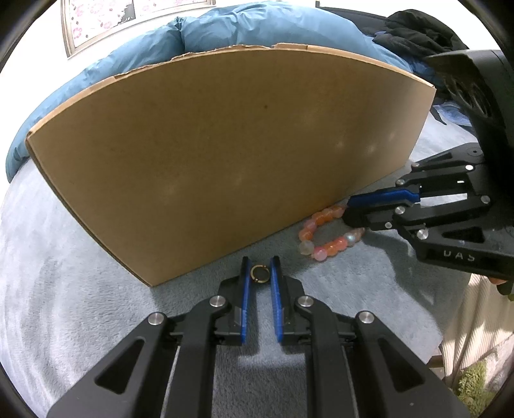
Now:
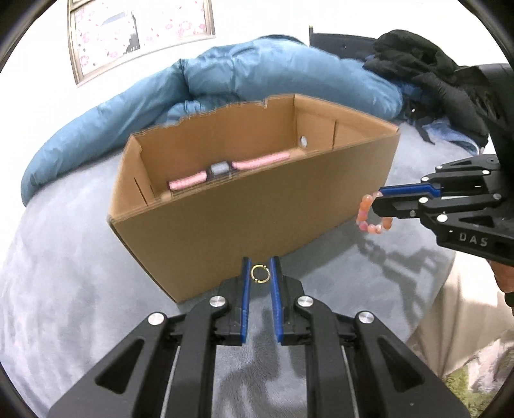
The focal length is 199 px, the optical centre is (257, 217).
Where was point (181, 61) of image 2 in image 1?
[178, 19]
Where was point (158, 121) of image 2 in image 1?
hidden
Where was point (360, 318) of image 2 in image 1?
on the gripper
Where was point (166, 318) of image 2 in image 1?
on the gripper
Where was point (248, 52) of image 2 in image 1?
[254, 8]
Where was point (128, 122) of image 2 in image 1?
hidden
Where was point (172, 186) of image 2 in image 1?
hidden
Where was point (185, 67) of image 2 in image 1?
[182, 24]
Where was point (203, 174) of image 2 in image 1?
hidden
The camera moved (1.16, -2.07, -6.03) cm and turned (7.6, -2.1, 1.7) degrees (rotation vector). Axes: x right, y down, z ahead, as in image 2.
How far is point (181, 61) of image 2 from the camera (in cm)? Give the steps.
Match in image 1: (178, 19)
Lens distortion: too large to triangulate
Depth ≈ 48.6 cm
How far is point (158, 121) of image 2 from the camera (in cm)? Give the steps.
Match in image 1: hidden, so can't triangulate
Depth ≈ 55.6 cm
